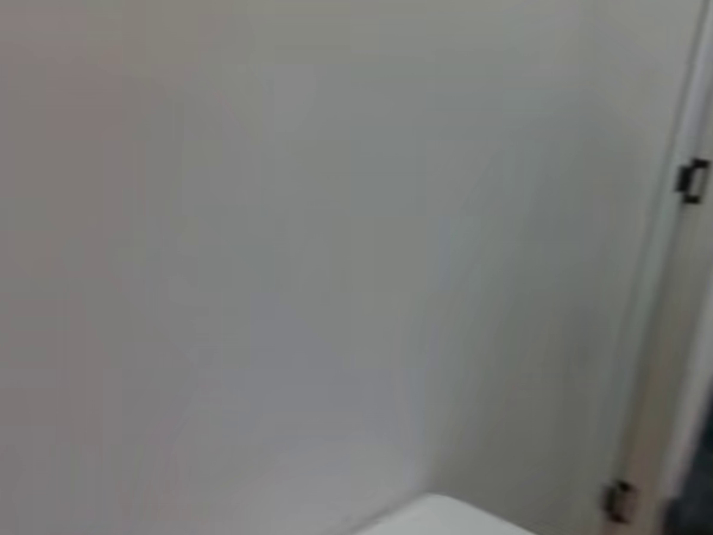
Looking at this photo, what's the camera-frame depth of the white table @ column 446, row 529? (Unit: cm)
Approximately 70 cm.
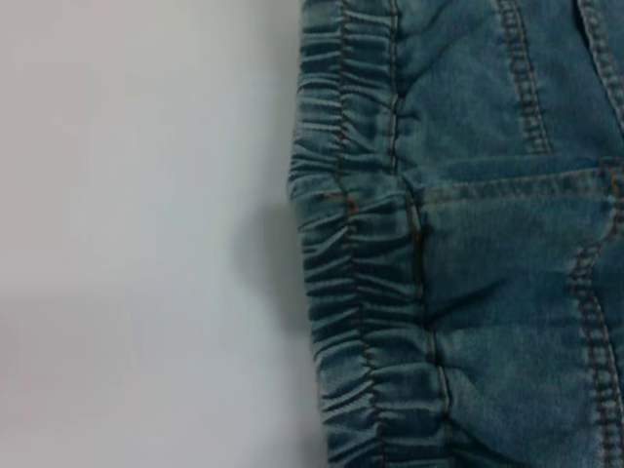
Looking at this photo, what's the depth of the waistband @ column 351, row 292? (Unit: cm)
Approximately 21 cm.
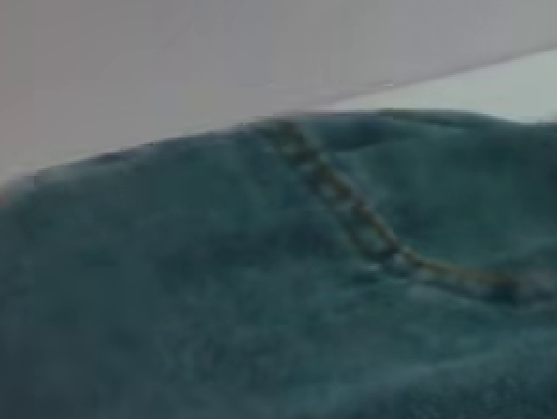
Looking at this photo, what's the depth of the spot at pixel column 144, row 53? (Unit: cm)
Approximately 46 cm.
